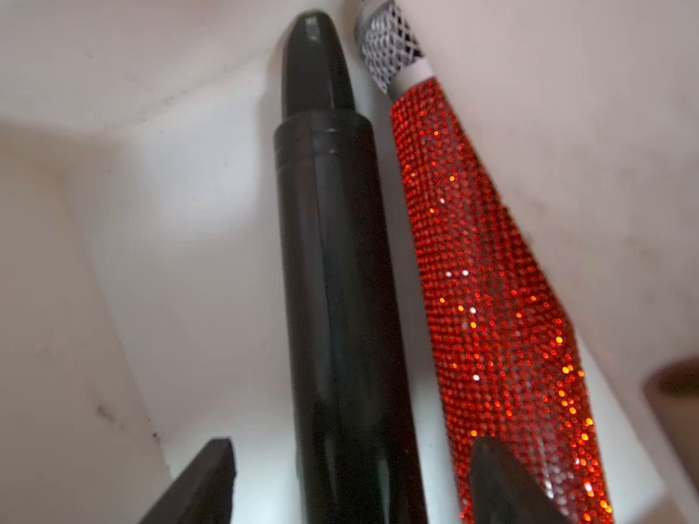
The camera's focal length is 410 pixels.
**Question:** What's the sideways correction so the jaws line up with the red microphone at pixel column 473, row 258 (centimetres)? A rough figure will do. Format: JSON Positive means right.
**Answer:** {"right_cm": 3}

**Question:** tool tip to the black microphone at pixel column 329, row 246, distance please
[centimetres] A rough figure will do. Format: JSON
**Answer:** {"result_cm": 5}

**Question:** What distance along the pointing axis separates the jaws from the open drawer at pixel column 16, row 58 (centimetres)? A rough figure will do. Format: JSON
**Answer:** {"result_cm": 4}

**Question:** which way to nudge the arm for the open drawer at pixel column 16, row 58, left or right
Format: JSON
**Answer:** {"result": "left"}

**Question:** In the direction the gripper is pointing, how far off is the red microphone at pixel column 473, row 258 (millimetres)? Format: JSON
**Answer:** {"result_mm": 26}

